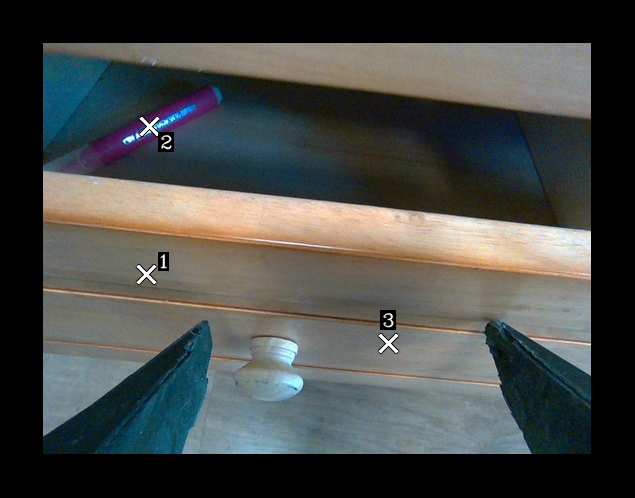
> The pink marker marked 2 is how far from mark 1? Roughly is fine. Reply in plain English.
Mark 1 and the pink marker marked 2 sit about 18 centimeters from each other.
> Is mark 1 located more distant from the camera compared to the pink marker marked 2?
Nope.
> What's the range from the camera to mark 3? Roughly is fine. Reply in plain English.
Mark 3 is at a depth of 11 centimeters.
